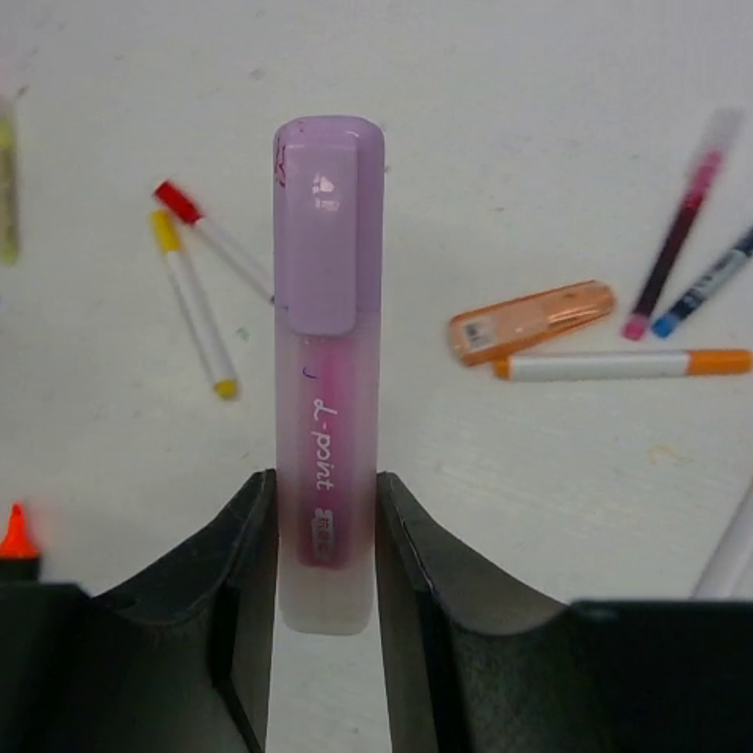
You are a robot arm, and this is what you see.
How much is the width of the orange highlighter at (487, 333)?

1.0 inches

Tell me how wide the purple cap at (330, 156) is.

0.8 inches

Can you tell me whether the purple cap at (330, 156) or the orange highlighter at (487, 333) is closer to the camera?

the purple cap

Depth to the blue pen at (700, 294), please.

12.2 inches

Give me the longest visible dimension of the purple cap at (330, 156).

1.7 inches

